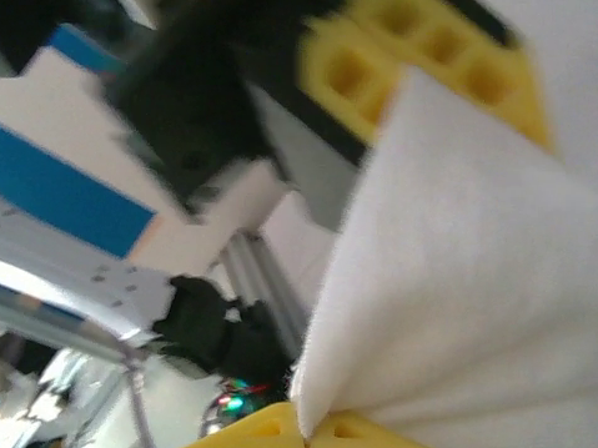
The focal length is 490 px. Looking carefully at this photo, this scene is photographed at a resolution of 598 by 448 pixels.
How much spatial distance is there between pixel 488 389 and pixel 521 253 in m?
0.027

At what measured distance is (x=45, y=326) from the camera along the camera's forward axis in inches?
30.73

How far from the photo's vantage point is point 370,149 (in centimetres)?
10.1

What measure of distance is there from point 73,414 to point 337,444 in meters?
1.120

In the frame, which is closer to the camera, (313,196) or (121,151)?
(313,196)

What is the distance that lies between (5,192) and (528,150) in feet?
2.446

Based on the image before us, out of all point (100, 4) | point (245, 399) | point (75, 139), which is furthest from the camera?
point (75, 139)

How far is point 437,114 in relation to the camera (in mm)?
98

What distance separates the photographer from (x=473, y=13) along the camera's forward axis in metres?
0.112

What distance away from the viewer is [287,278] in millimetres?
607

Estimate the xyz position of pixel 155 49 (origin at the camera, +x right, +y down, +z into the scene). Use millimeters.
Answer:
(-32, -39, 112)

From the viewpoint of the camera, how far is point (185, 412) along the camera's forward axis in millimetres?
638

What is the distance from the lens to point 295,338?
0.528m

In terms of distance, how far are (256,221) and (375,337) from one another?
732 mm

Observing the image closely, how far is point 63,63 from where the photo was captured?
64.1cm

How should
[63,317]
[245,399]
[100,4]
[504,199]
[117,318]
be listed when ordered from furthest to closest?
1. [63,317]
2. [245,399]
3. [117,318]
4. [100,4]
5. [504,199]

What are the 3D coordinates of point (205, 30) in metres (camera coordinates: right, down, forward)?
(-0.021, -0.043, 0.113)

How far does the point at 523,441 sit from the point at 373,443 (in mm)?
37

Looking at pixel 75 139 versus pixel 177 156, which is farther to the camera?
pixel 75 139

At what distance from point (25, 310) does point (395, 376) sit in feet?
2.700

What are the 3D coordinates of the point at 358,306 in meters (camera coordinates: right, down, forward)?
(0.010, 0.014, 0.084)

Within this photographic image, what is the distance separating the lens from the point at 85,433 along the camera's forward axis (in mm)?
890

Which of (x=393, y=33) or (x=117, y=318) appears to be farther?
(x=117, y=318)
